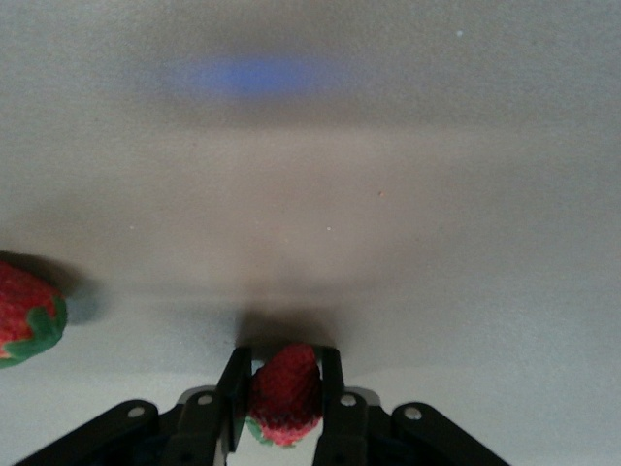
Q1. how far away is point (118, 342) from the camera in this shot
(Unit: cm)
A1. Close to 15.3 cm.

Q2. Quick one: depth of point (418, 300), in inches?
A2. Its depth is about 5.7 in.

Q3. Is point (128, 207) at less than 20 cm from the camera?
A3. Yep

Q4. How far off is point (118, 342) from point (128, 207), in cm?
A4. I get 6.6 cm.

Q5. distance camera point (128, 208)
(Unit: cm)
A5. Estimated at 12.0 cm.

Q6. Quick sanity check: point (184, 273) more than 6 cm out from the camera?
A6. Yep

